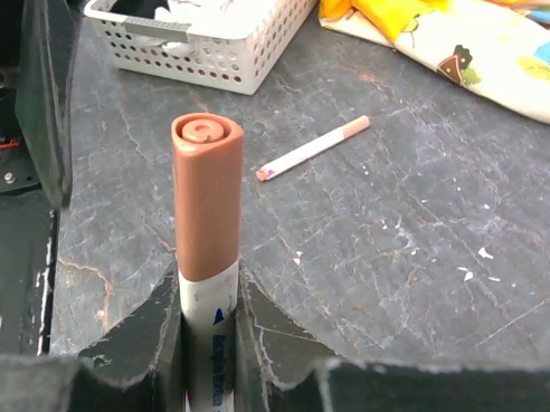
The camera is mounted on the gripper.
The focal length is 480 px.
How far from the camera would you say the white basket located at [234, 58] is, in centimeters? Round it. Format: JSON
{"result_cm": 49}
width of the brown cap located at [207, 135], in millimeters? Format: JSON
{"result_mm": 11}
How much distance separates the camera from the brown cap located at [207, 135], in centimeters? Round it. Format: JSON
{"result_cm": 8}
